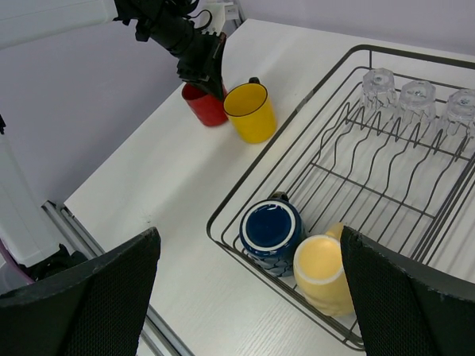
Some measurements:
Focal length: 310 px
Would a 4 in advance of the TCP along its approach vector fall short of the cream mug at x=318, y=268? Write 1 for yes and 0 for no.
0

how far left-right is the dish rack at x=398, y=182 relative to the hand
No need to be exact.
9 in to the right.

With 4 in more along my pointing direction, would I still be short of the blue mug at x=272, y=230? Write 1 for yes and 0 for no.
1

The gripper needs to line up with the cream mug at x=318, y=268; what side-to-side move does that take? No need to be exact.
3 in to the right.

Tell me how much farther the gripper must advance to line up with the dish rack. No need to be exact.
10 in.

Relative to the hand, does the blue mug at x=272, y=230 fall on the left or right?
Right.

